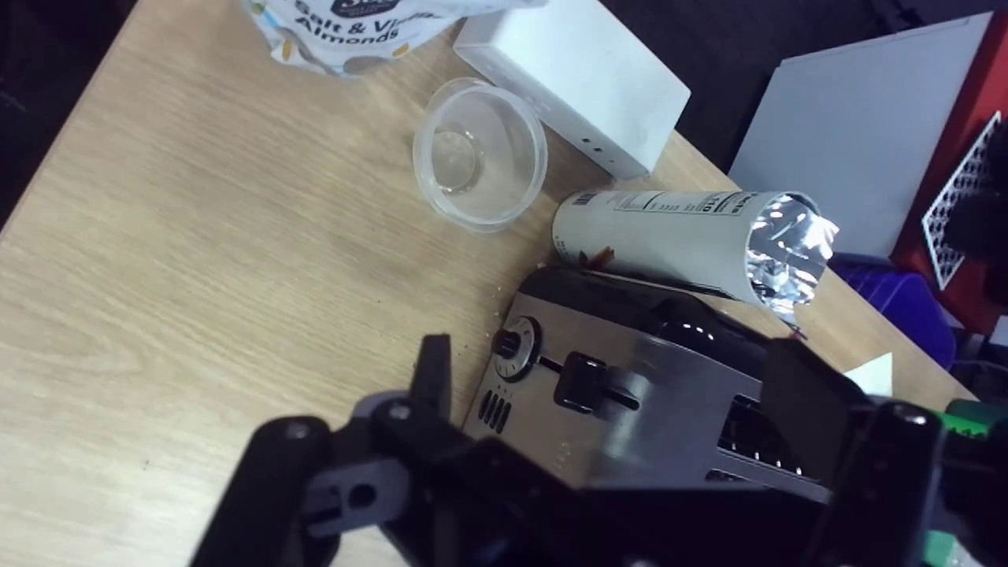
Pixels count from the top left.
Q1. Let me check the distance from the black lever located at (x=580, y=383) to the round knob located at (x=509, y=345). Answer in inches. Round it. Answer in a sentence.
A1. The vector from the black lever located at (x=580, y=383) to the round knob located at (x=509, y=345) has a length of 4 in.

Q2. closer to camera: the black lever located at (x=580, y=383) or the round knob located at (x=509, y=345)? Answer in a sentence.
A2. Between the black lever located at (x=580, y=383) and the round knob located at (x=509, y=345), the one that comes first in depth is the black lever.

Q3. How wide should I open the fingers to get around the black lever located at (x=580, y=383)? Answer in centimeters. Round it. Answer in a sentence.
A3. The estimated width of the black lever located at (x=580, y=383) is 3 cm.

